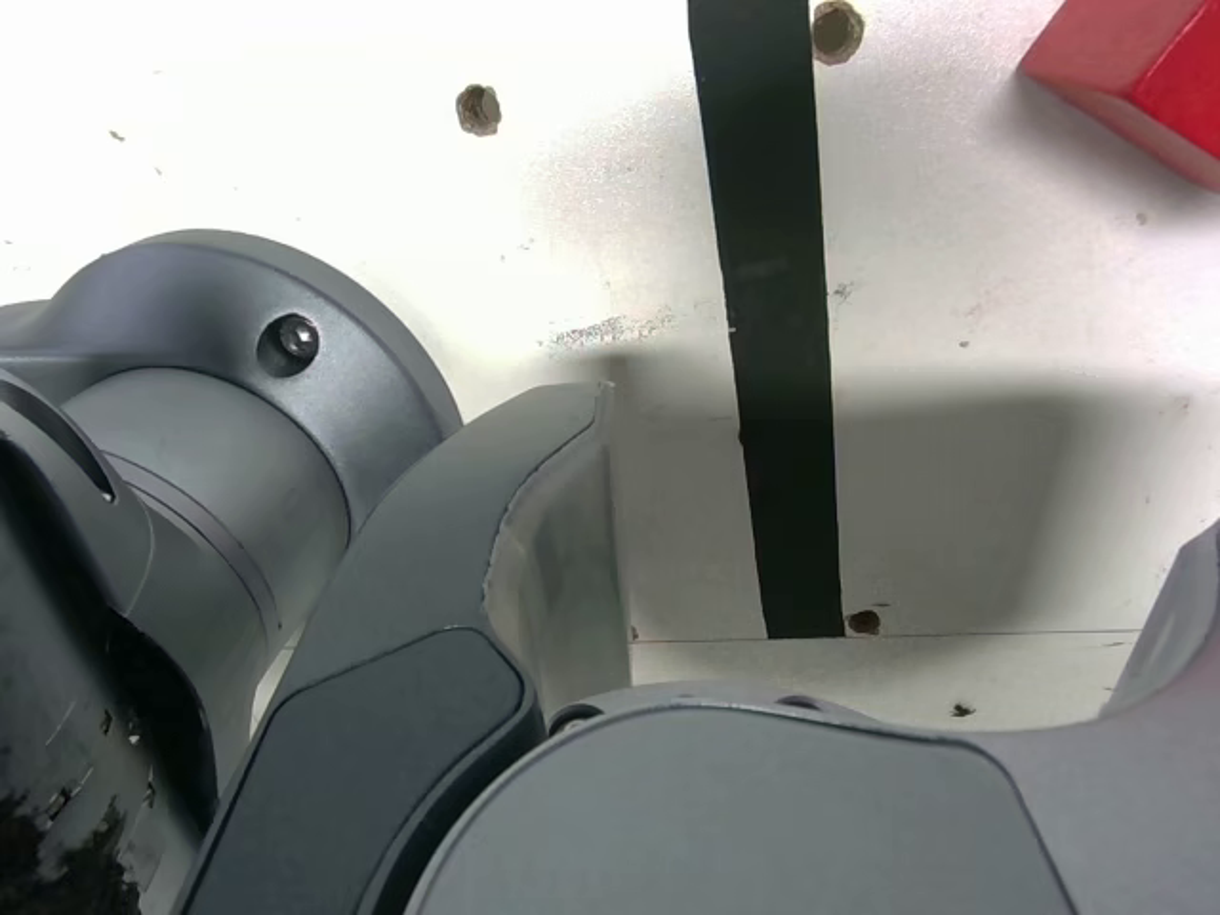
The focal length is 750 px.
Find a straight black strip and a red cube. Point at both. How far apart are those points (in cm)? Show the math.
Straight black strip: pixel (780, 344), depth ≈ 15.5 cm
Red cube: pixel (1142, 73), depth ≈ 8.9 cm
Gap in the image plane ≈ 3.6 cm
Depth gap = 15.5 - 8.9 = 6.6 cm
Total distance = √(gap in the image plane² + depth gap²) = √(3.6² + 6.6²) = 7.5 cm
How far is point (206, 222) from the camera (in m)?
0.16
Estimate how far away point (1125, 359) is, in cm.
14.6
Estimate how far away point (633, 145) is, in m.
0.14
